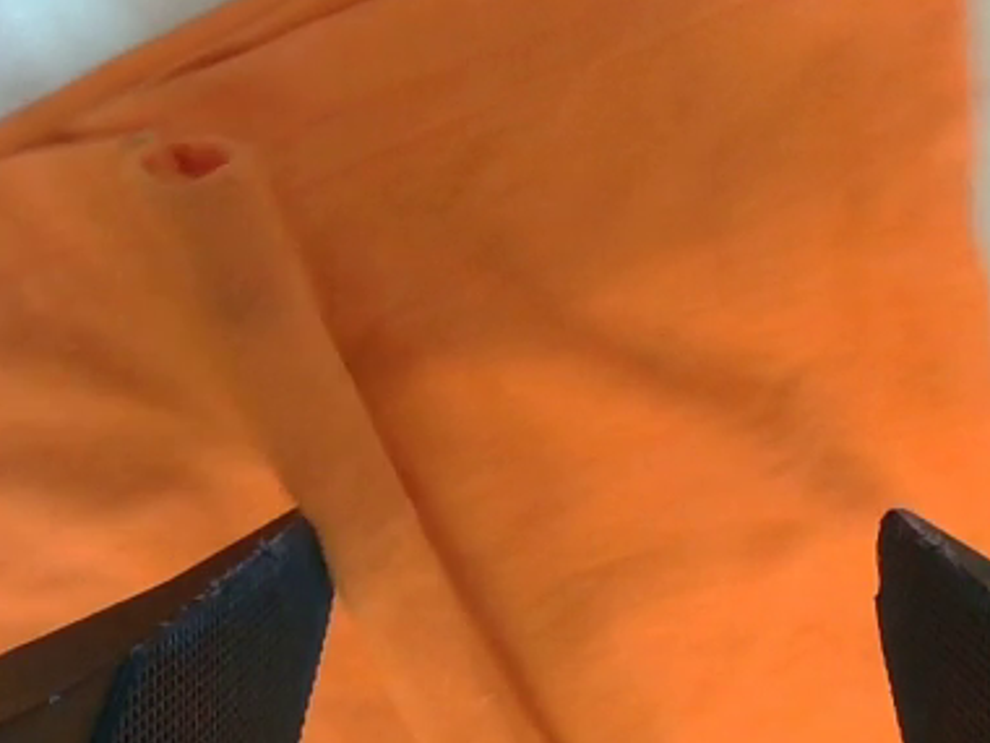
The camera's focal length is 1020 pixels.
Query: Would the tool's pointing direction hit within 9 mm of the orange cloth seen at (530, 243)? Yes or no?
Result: No.
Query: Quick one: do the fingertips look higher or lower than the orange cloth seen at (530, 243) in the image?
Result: Lower.
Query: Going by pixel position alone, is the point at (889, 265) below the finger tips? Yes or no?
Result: No.
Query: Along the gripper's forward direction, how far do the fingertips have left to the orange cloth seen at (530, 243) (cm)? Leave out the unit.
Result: 4.6
